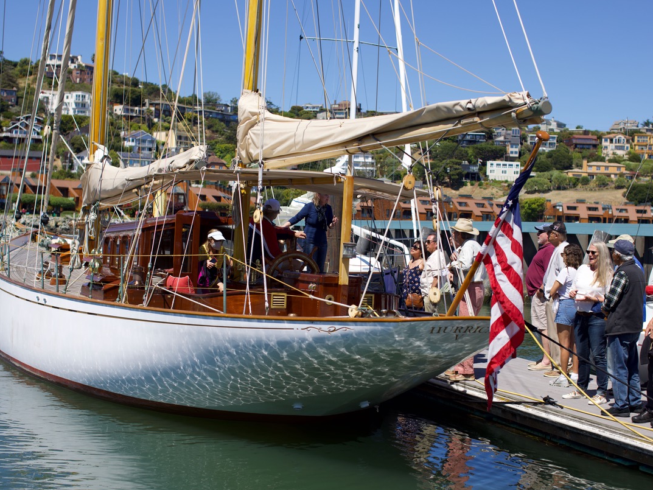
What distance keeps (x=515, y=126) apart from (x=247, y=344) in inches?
157

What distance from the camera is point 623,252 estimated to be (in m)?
9.21

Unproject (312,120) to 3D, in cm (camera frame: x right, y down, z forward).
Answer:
(-18, -159, 938)

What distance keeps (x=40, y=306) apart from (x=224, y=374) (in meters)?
4.45

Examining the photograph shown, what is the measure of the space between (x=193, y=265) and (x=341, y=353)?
3269 millimetres

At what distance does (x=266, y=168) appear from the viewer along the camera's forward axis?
32.4 ft

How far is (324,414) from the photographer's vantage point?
32.0 feet

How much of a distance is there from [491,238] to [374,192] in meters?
3.18

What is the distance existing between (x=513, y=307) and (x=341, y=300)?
224cm

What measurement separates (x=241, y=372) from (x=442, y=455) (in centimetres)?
275

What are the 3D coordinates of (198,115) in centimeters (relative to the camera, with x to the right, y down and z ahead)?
(-227, -231, 1309)

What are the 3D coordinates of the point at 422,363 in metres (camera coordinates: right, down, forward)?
(1.15, 1.42, 8.79)

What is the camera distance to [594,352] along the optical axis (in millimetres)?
9744

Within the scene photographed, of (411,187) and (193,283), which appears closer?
(411,187)

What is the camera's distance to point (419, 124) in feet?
27.0

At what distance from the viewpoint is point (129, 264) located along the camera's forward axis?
1175 centimetres

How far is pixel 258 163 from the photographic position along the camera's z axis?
1017 cm

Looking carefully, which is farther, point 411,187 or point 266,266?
point 266,266

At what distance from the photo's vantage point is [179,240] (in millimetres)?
10800

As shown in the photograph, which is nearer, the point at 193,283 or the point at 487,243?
the point at 487,243

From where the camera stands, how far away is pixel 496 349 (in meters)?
7.94
